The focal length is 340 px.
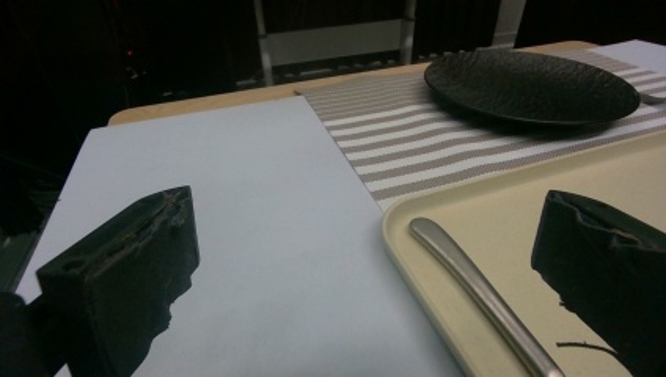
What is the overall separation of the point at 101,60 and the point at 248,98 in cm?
99.2

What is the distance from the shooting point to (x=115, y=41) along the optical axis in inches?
45.33

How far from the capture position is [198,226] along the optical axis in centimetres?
23.5

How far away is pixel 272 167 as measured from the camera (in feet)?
0.951

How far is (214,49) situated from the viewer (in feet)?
5.027

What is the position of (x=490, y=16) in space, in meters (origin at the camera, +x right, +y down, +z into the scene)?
(1.098, -1.205, 2.360)

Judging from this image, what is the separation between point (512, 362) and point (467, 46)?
8.821 feet

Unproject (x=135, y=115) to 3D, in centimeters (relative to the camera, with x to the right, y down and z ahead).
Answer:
(-25.1, -9.4, 43.2)

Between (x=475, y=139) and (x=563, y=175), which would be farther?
(x=475, y=139)

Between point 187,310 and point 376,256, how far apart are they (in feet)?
0.363

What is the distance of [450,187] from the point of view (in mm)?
238

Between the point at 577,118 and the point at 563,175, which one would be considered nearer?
the point at 563,175

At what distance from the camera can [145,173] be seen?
289 millimetres

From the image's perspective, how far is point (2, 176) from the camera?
1.016 meters

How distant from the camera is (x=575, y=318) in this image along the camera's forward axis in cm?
17.0

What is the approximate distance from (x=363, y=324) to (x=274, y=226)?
92 mm

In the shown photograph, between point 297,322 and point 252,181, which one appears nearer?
point 297,322

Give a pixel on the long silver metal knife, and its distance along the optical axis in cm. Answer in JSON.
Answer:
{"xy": [483, 296], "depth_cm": 17.8}
